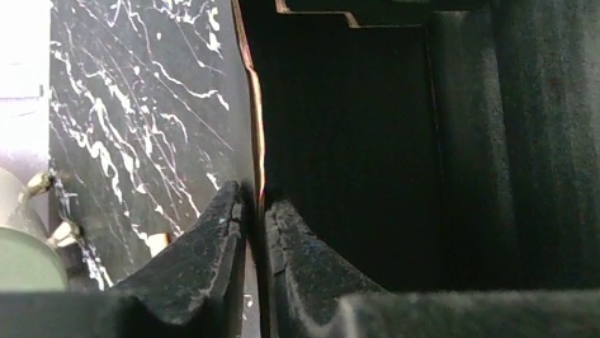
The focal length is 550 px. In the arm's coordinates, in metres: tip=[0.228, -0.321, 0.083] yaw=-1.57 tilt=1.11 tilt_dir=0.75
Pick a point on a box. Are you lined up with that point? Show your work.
Box: pixel (346, 122)
Where the gripper would land if it went straight down: (425, 159)
Error right in the picture ≈ 0.006 m (measured parallel to the ground, though from here the point appears left of the landing spot)
Error up in the picture ≈ 0.018 m
Picture right, in the arm's axes = (cos(yaw), sin(yaw)) = (cos(-1.57), sin(-1.57)) = (0.001, -1.000)
Picture up, in the arm's axes = (-sin(yaw), cos(yaw)) = (1.000, 0.001)
Move = error right × picture right + error up × picture up = 0.006 × (0.001, -1.000) + 0.018 × (1.000, 0.001) = (0.018, -0.006) m
New position = tip + move = (0.228, -0.321) + (0.018, -0.006) = (0.246, -0.327) m
Distance to move = √(0.018² + (-0.006)²) = 0.019 m
Lined up (within 0.02 m)? 0.019 < 0.02, so yes
